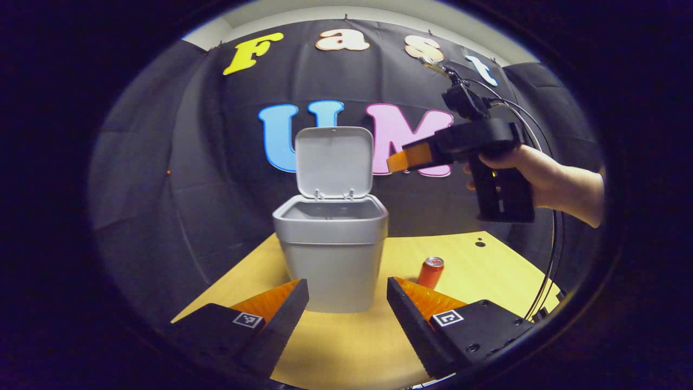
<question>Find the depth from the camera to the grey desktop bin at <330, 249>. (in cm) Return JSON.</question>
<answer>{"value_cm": 27.7}</answer>
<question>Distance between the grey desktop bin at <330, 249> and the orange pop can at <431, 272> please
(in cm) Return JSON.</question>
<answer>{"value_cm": 30.1}</answer>
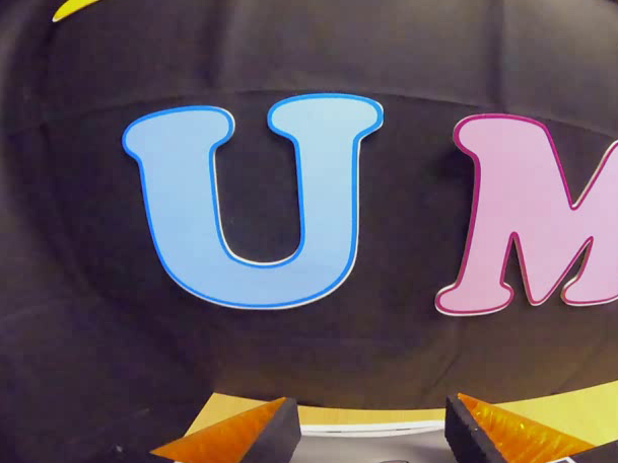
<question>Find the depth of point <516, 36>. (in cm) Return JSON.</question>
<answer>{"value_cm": 28.5}</answer>
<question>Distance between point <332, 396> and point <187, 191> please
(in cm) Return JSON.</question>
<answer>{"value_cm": 48.2}</answer>
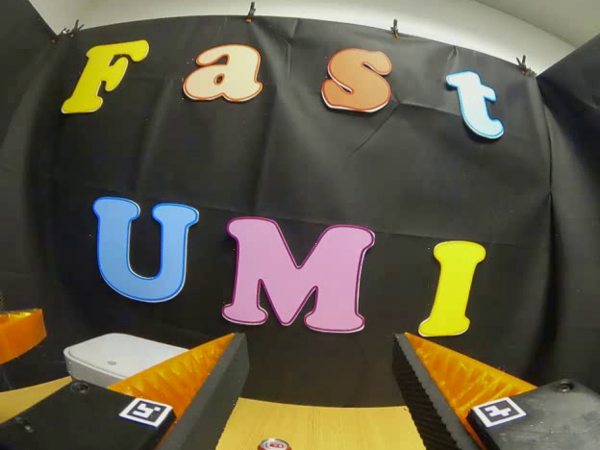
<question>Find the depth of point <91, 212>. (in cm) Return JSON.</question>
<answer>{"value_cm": 73.0}</answer>
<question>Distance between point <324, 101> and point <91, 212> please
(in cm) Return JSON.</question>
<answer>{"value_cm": 75.3}</answer>
